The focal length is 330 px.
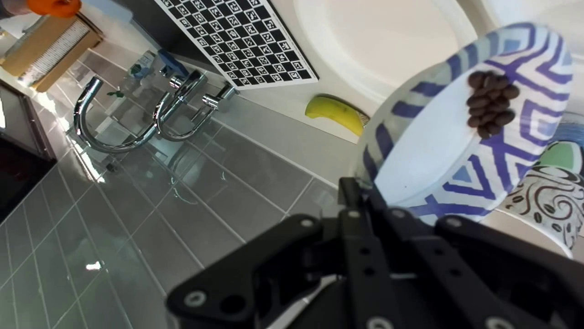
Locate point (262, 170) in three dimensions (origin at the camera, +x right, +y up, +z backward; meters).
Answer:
(-0.080, -0.011, -0.834)

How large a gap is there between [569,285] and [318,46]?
39.2 centimetres

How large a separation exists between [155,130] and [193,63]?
0.837 ft

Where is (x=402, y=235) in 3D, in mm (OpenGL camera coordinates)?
(35, -23, -110)

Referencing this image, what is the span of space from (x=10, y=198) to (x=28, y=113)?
2.561ft

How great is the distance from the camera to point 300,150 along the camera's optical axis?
0.797 meters

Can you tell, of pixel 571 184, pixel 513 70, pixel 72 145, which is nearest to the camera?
pixel 513 70

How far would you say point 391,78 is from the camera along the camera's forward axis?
40.7 cm

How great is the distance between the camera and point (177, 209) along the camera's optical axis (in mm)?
928

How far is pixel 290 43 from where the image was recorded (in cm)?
49.3

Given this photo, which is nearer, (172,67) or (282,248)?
(282,248)

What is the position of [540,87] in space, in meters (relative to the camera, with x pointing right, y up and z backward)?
(0.119, 0.038, -0.162)

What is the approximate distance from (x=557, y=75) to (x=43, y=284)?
1355 mm

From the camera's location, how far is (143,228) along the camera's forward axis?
0.962m

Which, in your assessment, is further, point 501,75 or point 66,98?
point 66,98

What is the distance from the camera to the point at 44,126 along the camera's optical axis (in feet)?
6.340

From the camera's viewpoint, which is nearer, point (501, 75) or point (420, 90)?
point (420, 90)

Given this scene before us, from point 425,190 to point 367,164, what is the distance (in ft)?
0.249

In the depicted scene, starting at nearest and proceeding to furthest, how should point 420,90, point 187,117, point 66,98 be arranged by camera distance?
point 420,90, point 187,117, point 66,98

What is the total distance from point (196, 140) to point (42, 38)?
4.582ft

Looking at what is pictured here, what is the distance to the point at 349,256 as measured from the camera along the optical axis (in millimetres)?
94

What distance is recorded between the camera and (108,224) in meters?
1.058

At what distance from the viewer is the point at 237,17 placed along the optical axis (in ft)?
1.610
